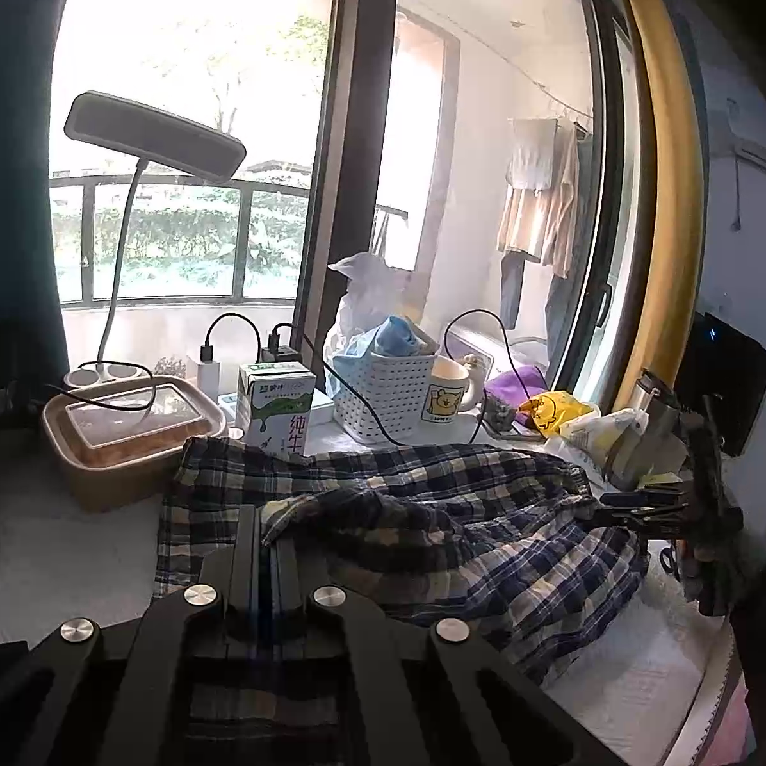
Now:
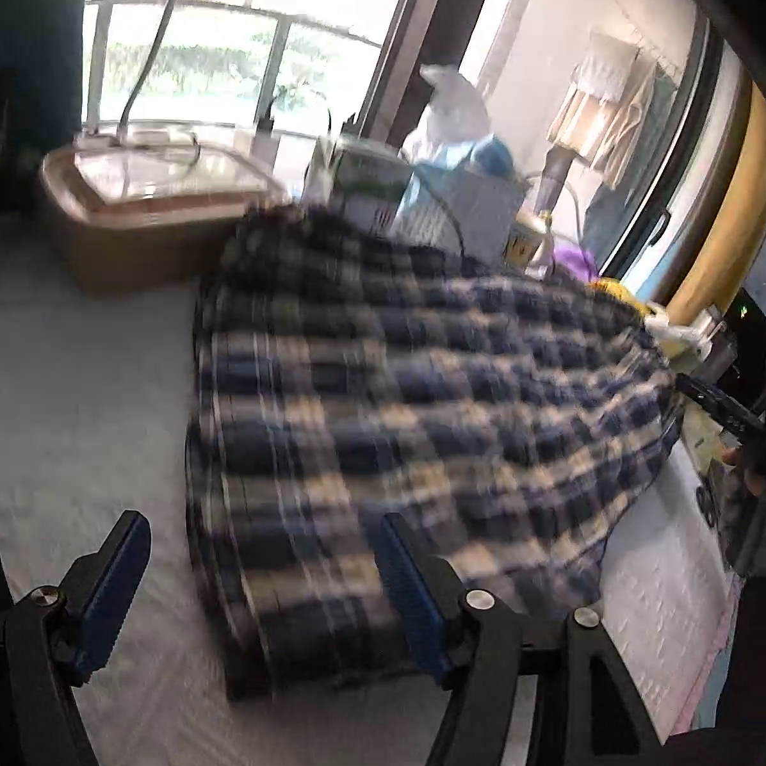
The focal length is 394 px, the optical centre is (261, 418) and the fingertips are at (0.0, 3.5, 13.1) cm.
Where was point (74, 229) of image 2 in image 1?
[70, 469]
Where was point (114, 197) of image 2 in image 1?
[95, 443]
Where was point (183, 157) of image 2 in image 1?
[143, 397]
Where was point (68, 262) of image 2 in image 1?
[71, 482]
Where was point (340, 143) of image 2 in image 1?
[252, 375]
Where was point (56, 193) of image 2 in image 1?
[54, 438]
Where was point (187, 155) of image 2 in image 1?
[147, 395]
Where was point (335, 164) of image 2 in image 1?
[250, 393]
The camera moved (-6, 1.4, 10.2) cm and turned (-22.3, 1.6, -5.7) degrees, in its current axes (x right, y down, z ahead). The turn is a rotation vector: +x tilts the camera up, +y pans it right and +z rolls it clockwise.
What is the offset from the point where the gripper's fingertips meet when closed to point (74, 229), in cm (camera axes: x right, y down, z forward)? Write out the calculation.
Same point in image 1: (70, 469)
Lens distortion: too large to triangulate
Estimated depth ≈ 17.7 cm
Right of the camera ≈ -10.1 cm
Down from the camera ≈ -10.2 cm
Offset = (right, down, depth) - fingertips = (-10.1, -10.2, 17.7) - (0.0, 3.5, 13.1) = (-10.1, -13.7, 4.6) cm
If I closed now, would that point be between the fingertips? no
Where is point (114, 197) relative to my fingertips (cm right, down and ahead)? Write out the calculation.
Same point in image 1: (95, 443)
Lens distortion: too large to triangulate
Estimated depth ≈ 18.3 cm
Right of the camera ≈ -8.2 cm
Down from the camera ≈ -12.3 cm
Offset = (right, down, depth) - fingertips = (-8.2, -12.3, 18.3) - (0.0, 3.5, 13.1) = (-8.2, -15.8, 5.2) cm
If I closed now, would that point be between the fingertips? no
